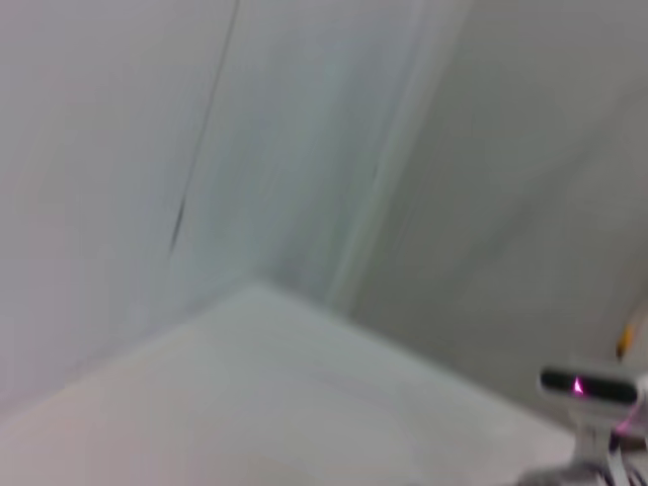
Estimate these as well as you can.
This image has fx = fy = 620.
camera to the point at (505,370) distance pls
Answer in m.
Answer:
It's 1.440 m away.
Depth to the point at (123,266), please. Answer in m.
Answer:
Roughly 0.540 m.
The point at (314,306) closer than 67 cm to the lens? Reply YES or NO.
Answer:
NO
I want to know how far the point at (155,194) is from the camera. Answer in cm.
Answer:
The point at (155,194) sits about 53.3 cm away.
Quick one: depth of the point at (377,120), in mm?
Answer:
Maybe 1056 mm.
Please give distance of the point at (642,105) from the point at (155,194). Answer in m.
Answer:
Just about 1.130 m.
